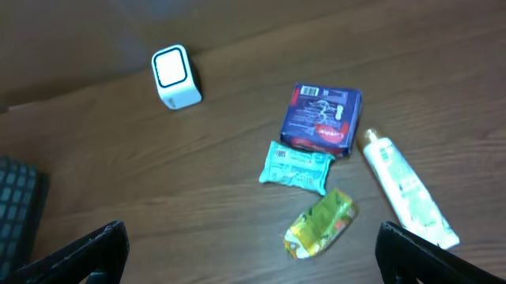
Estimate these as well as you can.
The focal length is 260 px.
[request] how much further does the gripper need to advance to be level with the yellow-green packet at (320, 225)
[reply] 0.248m or so.
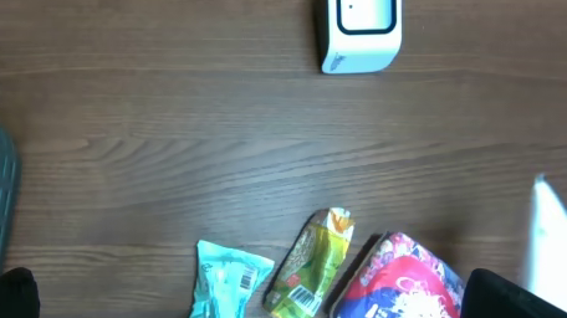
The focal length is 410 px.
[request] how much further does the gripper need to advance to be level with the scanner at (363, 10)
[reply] 0.421m or so.
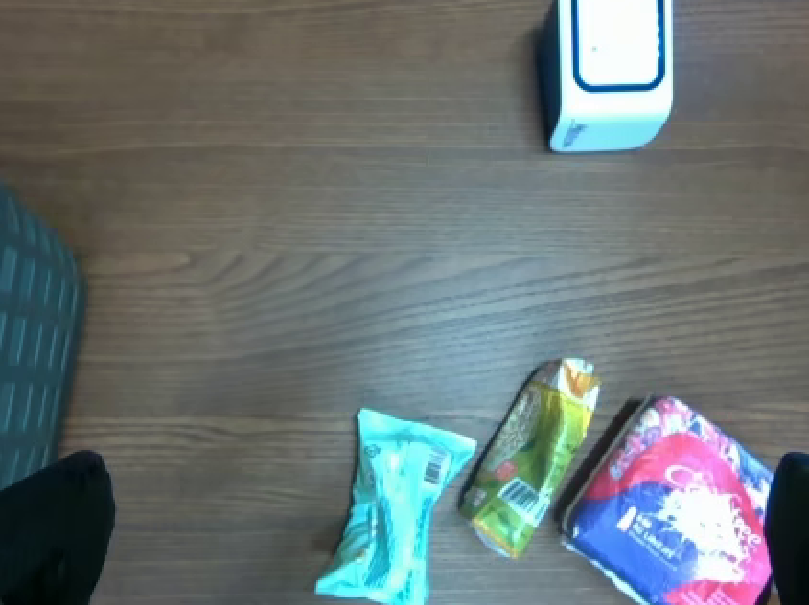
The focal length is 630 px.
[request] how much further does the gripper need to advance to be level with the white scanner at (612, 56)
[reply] 0.420m or so.
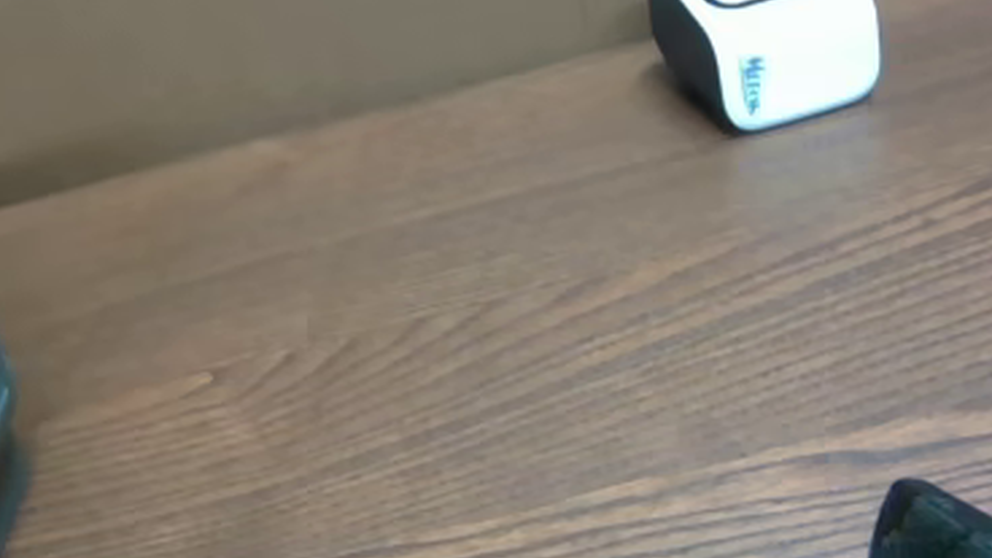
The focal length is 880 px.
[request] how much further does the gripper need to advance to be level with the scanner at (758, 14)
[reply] 0.388m or so.
